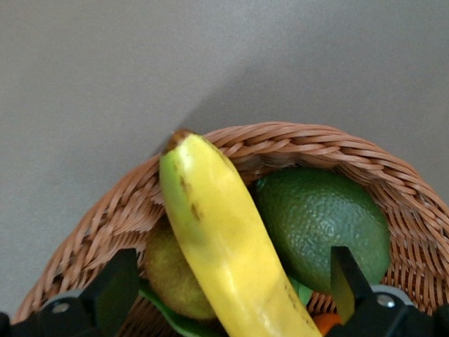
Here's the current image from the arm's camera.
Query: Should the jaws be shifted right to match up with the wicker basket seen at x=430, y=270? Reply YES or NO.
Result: YES
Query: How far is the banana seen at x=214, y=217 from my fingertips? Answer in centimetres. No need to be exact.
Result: 4 cm
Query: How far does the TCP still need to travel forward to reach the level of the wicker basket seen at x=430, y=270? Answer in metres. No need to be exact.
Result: 0.04 m
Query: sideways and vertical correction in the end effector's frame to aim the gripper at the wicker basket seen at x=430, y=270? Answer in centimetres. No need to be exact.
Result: 12 cm to the right and 3 cm down
